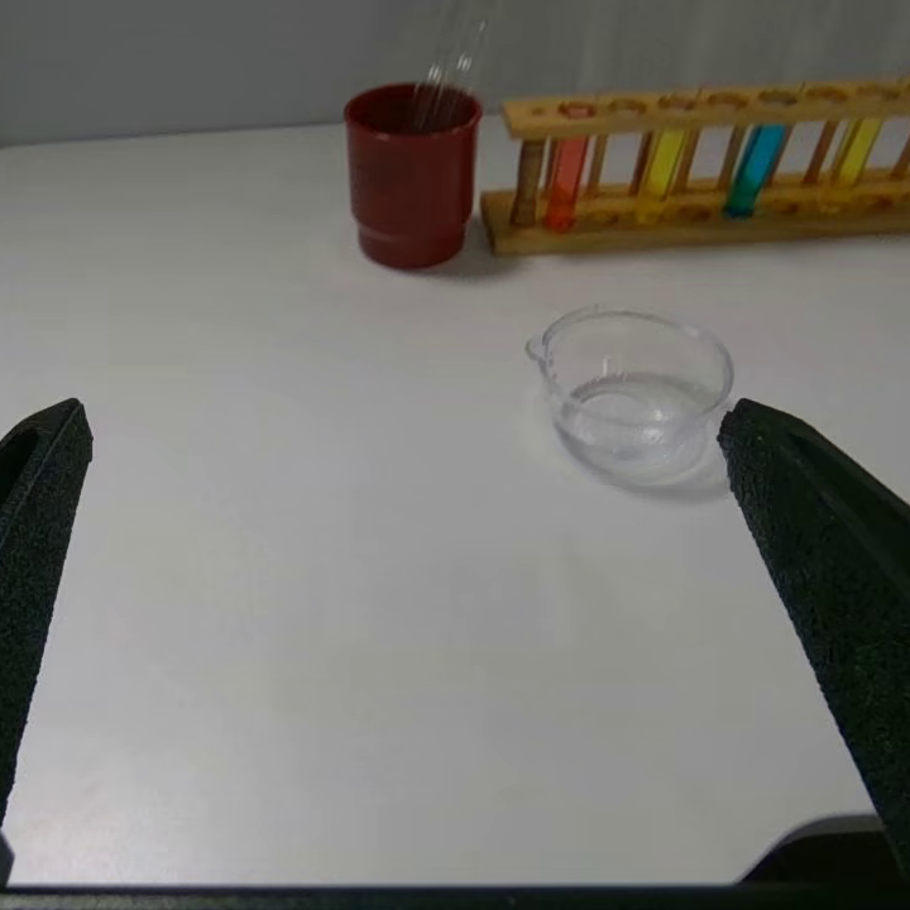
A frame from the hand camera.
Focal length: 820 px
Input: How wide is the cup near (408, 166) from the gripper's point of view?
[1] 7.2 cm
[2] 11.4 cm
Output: 1
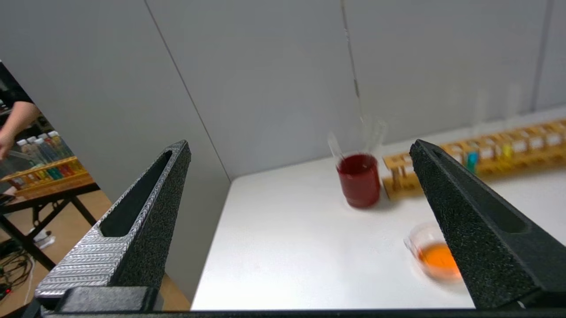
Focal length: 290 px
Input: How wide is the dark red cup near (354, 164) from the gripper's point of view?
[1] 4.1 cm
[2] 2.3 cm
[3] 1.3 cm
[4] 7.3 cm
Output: 4
